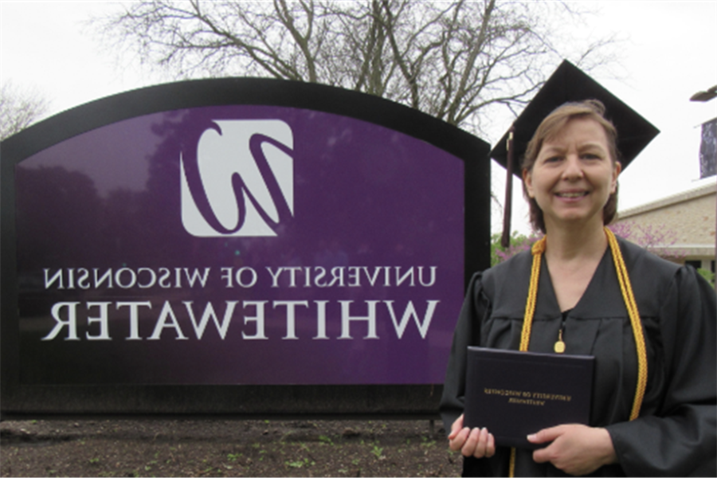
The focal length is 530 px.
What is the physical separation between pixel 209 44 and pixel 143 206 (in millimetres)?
11177

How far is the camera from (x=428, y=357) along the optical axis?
3.70 m

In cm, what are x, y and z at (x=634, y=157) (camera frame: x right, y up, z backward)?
(93, 28, -180)

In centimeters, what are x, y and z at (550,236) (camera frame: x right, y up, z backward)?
(53, 1, -146)

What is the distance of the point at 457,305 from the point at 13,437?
138 inches

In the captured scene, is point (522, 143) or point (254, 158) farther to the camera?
point (254, 158)

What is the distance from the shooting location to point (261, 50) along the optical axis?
14.1m

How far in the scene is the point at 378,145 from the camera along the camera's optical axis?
12.3 ft

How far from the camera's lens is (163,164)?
3.79 metres

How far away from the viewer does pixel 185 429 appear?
430 cm

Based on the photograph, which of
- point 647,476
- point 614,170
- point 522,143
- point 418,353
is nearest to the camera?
point 647,476

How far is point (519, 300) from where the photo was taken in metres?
1.39

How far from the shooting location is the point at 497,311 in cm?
143

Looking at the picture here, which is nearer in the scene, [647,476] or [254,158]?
[647,476]

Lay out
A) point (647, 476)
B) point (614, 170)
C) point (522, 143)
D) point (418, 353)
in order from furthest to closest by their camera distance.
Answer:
1. point (418, 353)
2. point (522, 143)
3. point (614, 170)
4. point (647, 476)

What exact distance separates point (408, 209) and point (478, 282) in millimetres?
2162

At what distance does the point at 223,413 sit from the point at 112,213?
5.35ft

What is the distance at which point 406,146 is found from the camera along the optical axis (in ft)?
12.2

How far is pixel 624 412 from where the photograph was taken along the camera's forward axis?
4.03 ft

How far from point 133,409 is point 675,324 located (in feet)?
11.8

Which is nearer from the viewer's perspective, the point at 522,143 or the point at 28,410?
the point at 522,143

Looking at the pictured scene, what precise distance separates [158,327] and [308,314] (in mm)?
1073

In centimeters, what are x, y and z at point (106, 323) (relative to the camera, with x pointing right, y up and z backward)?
(-179, -60, -377)
